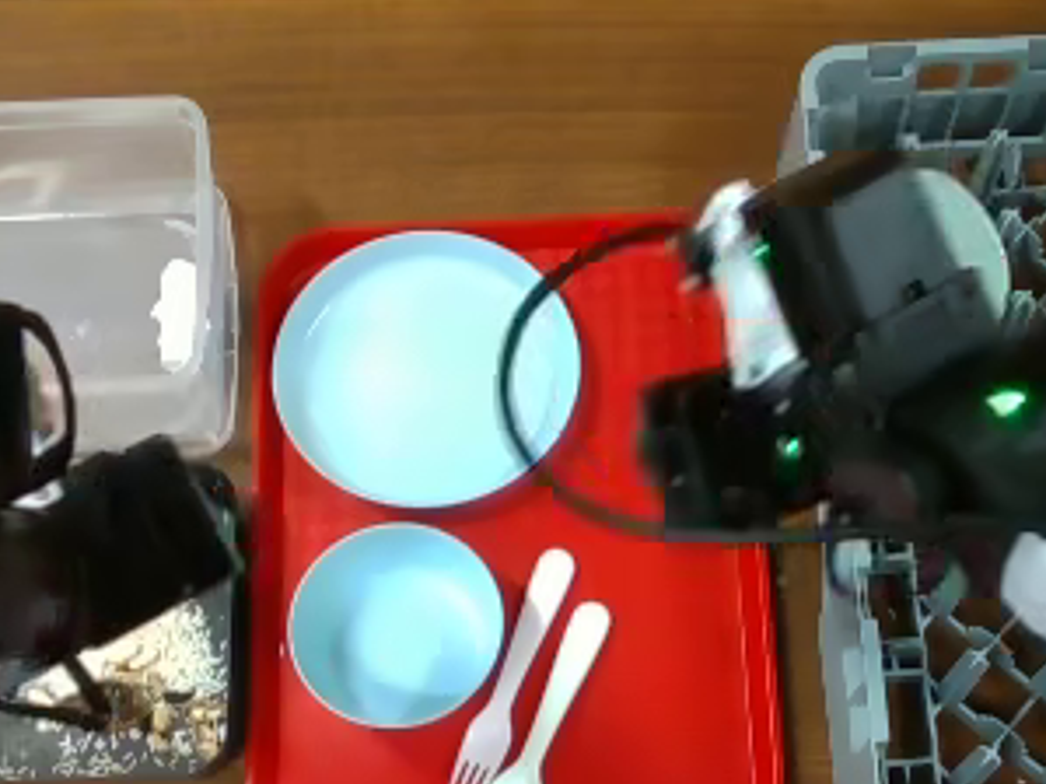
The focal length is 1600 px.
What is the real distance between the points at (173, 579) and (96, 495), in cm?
4.5
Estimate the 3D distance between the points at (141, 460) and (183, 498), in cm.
2.6
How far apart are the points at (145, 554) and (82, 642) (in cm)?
4.4
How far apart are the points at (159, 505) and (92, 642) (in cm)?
6.2
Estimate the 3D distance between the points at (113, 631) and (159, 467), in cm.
7.2
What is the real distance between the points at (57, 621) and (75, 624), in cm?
2.2
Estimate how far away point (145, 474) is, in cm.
66.0
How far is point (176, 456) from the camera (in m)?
0.659
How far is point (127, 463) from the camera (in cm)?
63.3
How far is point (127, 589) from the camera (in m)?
0.637
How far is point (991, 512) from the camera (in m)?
0.491
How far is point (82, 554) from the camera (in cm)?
60.5
